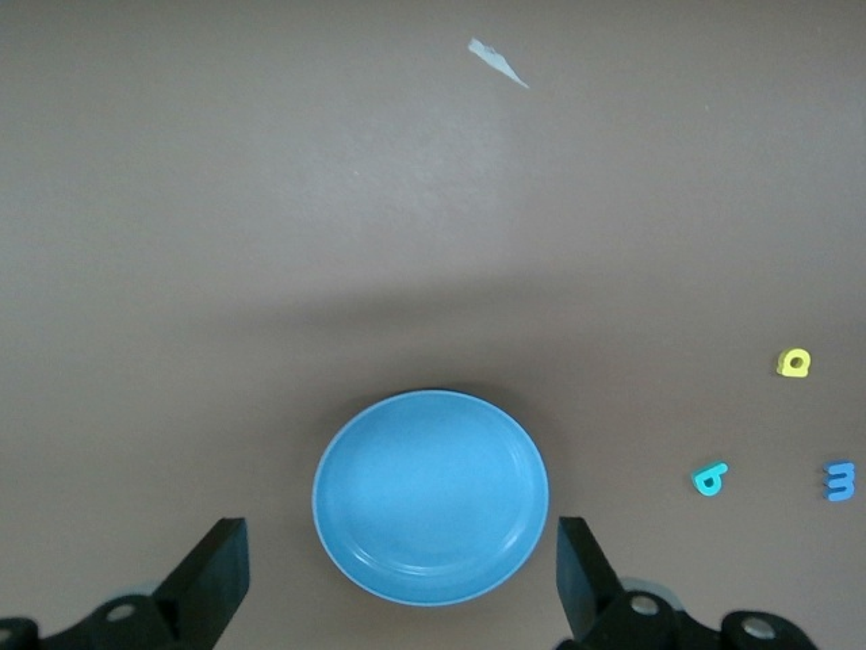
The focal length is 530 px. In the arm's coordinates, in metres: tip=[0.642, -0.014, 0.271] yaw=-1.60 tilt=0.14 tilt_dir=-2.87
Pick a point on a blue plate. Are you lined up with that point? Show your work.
Blue plate: at (430, 484)
Where the gripper would land: (410, 333)
Offset right in the image ≈ 0.014 m
Offset up in the image ≈ -0.133 m
Image right, in the arm's axes = (cos(yaw), sin(yaw)) = (cos(-1.60), sin(-1.60)) = (-0.029, -1.000)
Image up, in the arm's axes = (-sin(yaw), cos(yaw)) = (1.000, -0.029)
Move = offset right × image right + offset up × image up = 0.014 × (-0.029, -1.000) + (-0.133) × (1.000, -0.029) = (-0.133, -0.010) m
Target = tip + move = (0.642, -0.014) + (-0.133, -0.010) = (0.509, -0.024) m
Distance to move = √((-0.133)² + (-0.010)²) = 0.133 m
Lined up (within 0.02 m)? 0.133 ≥ 0.02, so no
